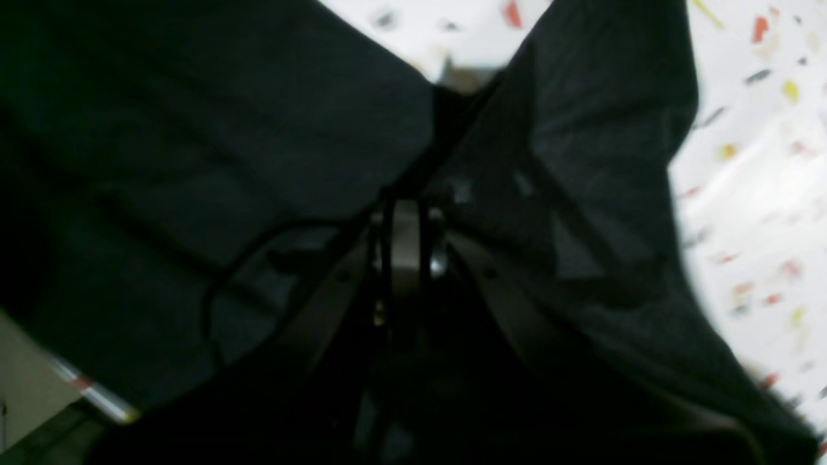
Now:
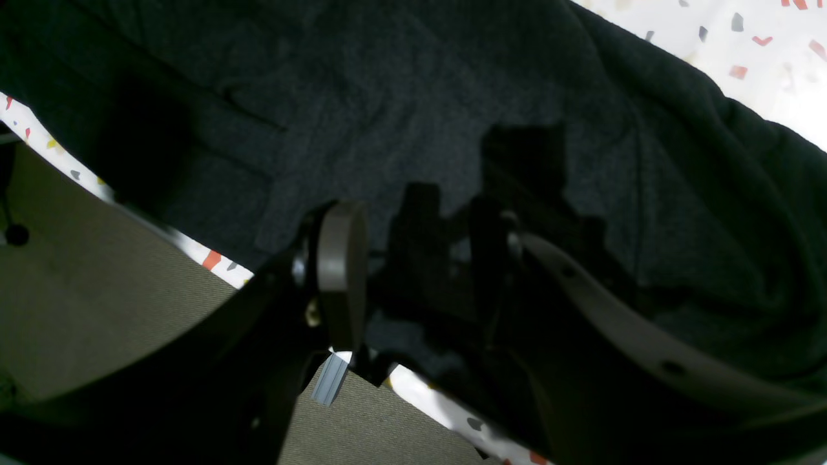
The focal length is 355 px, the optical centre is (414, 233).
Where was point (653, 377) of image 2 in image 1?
on the gripper
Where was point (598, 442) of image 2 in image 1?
on the gripper
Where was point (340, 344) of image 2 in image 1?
on the gripper
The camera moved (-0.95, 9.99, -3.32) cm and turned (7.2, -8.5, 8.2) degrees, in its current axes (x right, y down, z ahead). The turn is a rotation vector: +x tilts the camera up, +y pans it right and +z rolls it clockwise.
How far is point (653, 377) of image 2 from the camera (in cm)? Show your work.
Same point in image 1: it moves with the camera, so can't triangulate
Estimated depth ≈ 5.0 cm
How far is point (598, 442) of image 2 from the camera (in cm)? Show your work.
Same point in image 1: it moves with the camera, so can't triangulate
Estimated depth ≈ 6.3 cm
